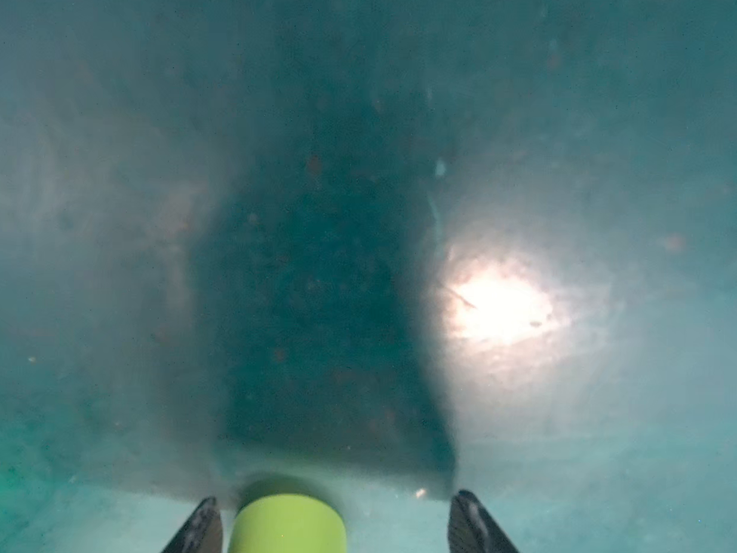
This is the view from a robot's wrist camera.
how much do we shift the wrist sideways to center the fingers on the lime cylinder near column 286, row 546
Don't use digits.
Left ten millimetres
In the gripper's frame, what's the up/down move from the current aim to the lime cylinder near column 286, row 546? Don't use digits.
Down three millimetres
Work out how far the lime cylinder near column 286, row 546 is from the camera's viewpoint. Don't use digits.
Eighty-nine millimetres
